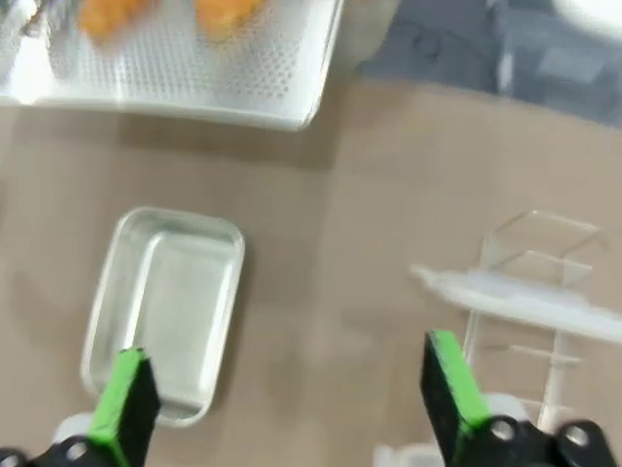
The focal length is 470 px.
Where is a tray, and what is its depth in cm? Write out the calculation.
Pixel: (167, 286)
Edge pixels: (95, 301), (227, 329)
Apparent size = sqrt((227 - 95)^2 + (329 - 301)^2) = 135 px
True size ≈ 12.8 cm
Distance from the camera = focal length * true size / apparent size = 470 * 12.8 / 135 = 44.6 cm
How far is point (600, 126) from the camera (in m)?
0.444
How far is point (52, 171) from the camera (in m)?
0.507
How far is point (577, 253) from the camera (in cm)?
41.8
